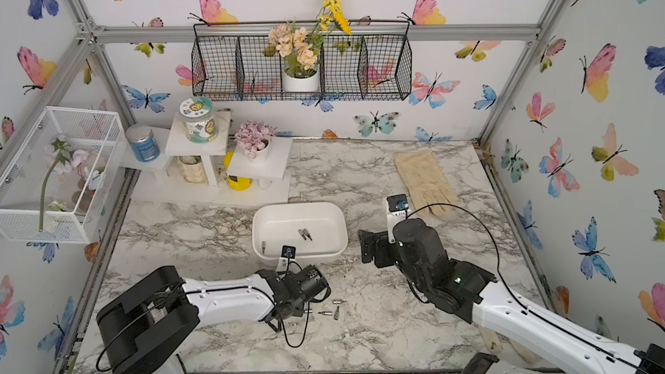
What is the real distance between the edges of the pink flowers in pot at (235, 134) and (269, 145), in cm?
8.8
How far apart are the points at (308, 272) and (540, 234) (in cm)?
74.0
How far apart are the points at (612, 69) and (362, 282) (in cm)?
72.1
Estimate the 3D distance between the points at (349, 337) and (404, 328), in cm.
13.2
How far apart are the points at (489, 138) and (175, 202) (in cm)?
104.8
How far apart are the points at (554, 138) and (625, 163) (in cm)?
21.2
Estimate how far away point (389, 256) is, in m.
0.711
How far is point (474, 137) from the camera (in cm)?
126.4
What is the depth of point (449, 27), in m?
0.960
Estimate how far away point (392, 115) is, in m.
1.190
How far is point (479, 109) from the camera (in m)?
1.164
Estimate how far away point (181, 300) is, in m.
0.483
